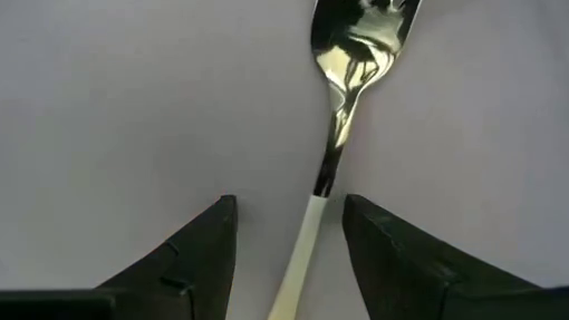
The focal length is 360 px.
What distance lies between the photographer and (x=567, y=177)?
0.392 feet

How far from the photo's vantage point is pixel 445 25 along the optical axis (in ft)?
0.35

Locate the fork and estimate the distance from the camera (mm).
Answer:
[340,113], 109 mm

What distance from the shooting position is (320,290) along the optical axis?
0.423 feet

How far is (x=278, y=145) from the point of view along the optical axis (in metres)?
0.11

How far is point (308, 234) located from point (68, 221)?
7.9 cm

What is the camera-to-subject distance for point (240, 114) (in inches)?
4.27

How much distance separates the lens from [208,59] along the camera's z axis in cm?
10.3

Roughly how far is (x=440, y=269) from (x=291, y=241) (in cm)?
6.2

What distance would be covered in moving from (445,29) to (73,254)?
0.14m

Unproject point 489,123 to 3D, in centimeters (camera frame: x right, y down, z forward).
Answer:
(6.4, -1.2, 11.6)

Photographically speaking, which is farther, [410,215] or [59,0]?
[410,215]

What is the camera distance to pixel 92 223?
117mm

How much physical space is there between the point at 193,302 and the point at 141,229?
0.07 m

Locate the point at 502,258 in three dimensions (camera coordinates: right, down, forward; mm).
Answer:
(73, 33, 126)

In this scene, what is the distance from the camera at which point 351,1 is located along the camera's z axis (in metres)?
0.10

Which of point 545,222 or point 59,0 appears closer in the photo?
point 59,0
